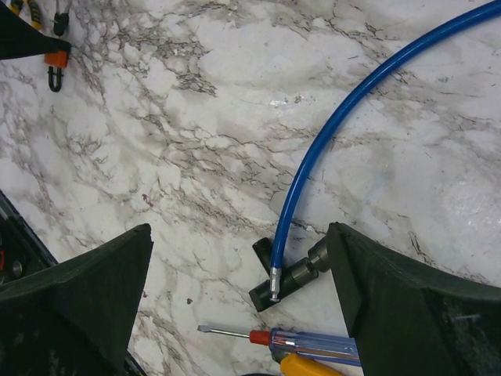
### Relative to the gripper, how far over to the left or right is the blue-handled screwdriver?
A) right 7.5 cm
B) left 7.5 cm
A) right 7.5 cm

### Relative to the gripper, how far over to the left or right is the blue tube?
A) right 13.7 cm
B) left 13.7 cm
A) right 13.7 cm

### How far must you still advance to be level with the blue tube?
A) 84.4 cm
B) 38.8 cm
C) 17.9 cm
C) 17.9 cm

